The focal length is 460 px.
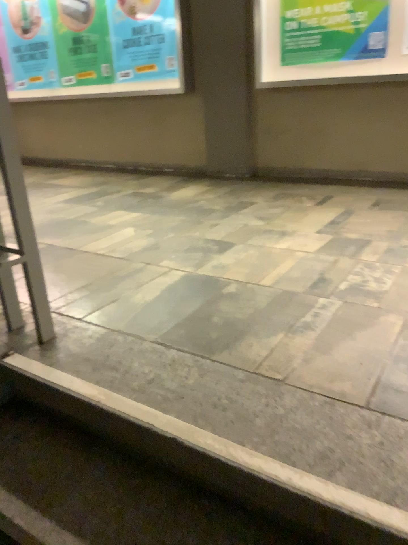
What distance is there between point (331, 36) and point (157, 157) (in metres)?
2.08

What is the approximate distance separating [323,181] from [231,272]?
6.93ft

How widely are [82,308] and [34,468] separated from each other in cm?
67

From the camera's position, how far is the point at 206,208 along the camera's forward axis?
10.3ft

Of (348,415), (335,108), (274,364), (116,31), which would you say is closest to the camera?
(348,415)

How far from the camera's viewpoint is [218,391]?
126 centimetres

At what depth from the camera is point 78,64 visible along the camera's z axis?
16.0 feet

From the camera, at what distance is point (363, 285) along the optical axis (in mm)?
1848

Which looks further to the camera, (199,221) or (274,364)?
(199,221)

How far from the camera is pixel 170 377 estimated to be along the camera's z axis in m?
1.34

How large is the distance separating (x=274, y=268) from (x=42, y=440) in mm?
1196

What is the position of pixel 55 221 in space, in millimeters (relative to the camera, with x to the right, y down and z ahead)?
(-998, -304, 3078)

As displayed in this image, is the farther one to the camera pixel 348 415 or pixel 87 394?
pixel 87 394

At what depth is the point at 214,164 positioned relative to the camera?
4.37m

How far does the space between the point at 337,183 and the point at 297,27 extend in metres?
1.26

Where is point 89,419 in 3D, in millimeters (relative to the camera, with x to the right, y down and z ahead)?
(-331, 444, 1326)

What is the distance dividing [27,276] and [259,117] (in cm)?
301

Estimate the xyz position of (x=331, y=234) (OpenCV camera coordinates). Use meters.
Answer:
(0.70, -0.18, 2.47)

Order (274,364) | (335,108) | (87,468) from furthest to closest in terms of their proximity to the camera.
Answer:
(335,108)
(274,364)
(87,468)

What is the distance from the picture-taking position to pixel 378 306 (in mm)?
1670

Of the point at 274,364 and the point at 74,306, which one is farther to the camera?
the point at 74,306

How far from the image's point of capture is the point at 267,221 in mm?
2768

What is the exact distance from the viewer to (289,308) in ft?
5.58
